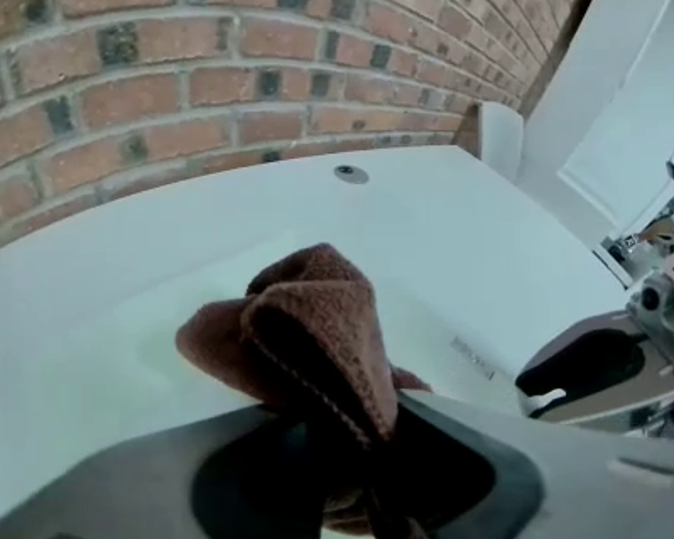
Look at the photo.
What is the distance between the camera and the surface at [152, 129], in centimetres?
24.4 centimetres

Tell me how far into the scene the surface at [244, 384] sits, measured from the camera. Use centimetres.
9.3 centimetres

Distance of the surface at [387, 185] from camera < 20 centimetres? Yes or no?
no

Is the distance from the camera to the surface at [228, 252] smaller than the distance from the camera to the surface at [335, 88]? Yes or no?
yes

